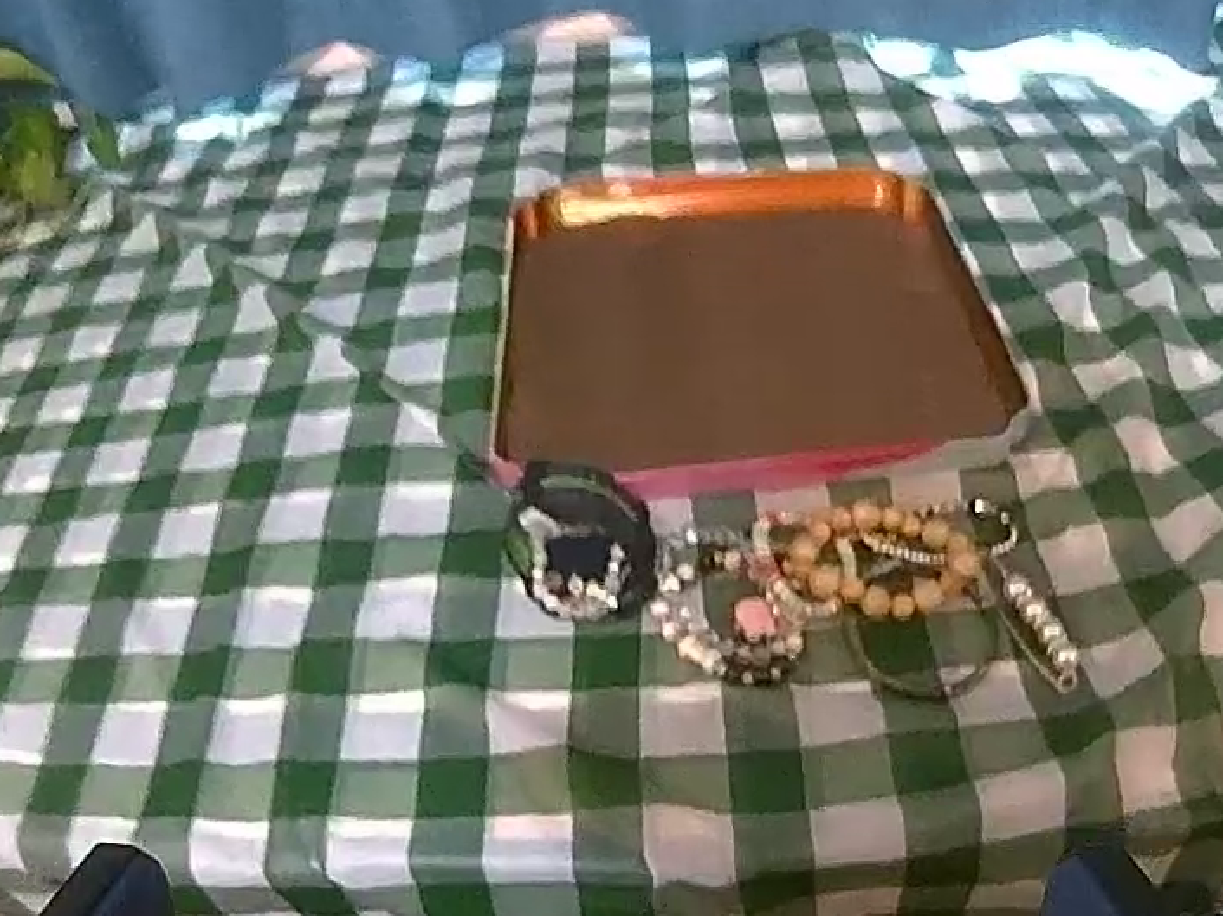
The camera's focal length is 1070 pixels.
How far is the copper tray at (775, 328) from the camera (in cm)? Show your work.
Actual size ~ 27.0 cm
Opposite edges: (502, 346), (993, 317)
Size in pixels = sqrt((993 - 502)**2 + (346 - 317)**2) = 492 px
Distance from the camera = focal length * actual size / size in pixels = 1070 * 27.0 / 492 = 58.7 cm
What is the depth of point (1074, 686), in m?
0.397
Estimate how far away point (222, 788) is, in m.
0.402
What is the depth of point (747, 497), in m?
0.477
